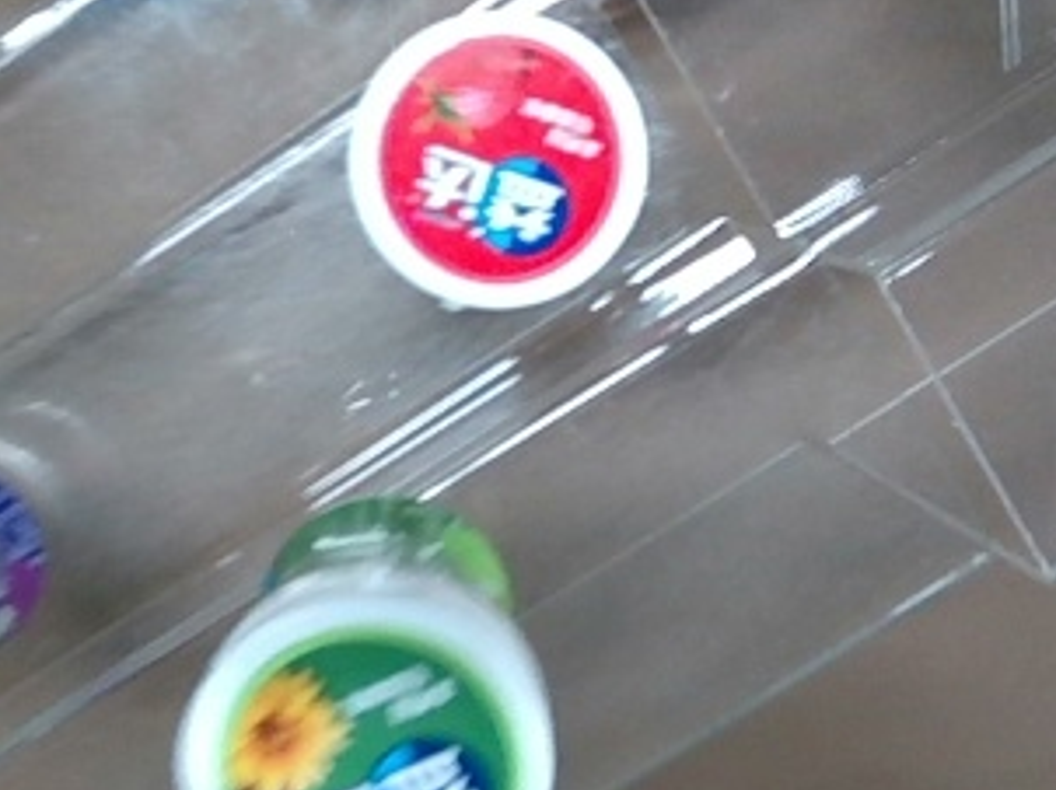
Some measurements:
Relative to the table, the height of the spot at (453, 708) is 23.1 centimetres.
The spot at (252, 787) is 23.1 centimetres above the table.
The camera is 42.1 centimetres above the table.
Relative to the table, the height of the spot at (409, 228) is 16.8 centimetres.
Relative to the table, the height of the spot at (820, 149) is 0.0 centimetres.
